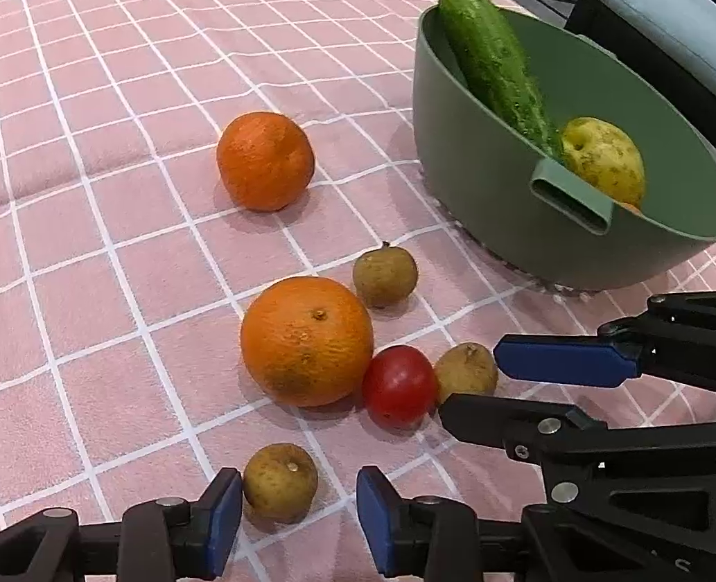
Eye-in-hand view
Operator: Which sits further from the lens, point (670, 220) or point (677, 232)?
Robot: point (670, 220)
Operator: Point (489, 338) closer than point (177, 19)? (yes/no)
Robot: yes
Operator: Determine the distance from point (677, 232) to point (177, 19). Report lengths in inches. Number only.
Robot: 14.4
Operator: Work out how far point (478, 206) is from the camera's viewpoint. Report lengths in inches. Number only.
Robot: 9.1
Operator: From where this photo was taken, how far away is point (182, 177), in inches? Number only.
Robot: 9.6
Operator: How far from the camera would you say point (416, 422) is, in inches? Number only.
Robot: 7.3
